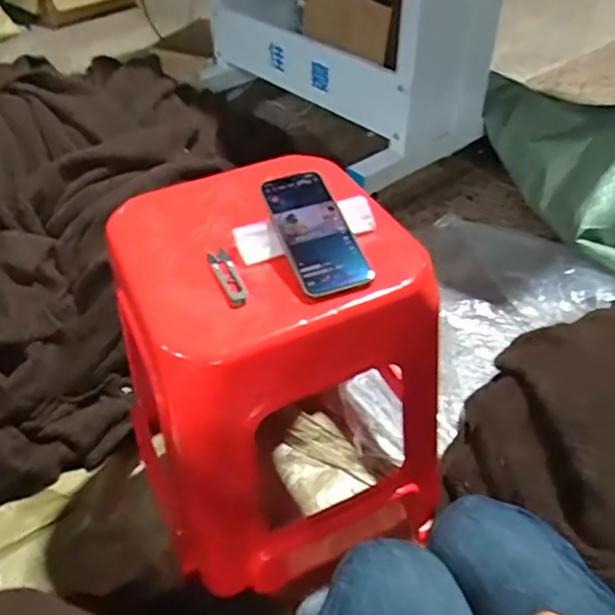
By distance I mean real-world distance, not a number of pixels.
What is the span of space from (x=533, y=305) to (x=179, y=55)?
1.541m

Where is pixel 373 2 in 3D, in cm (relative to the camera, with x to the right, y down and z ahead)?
(19.1, -88.7, 169.1)

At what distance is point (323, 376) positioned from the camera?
1.964 ft

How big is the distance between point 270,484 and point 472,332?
52.3cm

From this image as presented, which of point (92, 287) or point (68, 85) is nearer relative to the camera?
point (92, 287)

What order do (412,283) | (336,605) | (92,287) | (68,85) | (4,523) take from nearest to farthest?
(336,605)
(412,283)
(4,523)
(92,287)
(68,85)

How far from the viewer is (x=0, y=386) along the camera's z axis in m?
0.962

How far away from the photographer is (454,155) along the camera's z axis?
1703mm

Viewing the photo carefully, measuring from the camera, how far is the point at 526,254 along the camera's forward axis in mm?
1430

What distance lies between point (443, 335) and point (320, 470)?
1.358 ft

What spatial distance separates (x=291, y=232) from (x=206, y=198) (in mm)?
151

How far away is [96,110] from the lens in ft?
3.902

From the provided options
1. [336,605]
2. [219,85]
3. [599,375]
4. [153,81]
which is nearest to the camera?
[336,605]

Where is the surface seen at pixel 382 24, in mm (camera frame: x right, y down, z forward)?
(232, -874, 1800)

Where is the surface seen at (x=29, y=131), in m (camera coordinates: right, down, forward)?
(-0.545, -0.346, 1.142)

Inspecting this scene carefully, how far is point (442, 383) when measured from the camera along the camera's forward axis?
113.4 cm

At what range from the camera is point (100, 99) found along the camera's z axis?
1.204m

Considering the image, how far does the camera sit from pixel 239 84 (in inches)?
80.75

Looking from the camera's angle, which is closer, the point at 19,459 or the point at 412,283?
the point at 412,283

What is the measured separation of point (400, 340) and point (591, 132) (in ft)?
3.344

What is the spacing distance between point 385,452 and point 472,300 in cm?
44.5

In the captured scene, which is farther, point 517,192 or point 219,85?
point 219,85

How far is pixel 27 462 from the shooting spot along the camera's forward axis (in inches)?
39.31
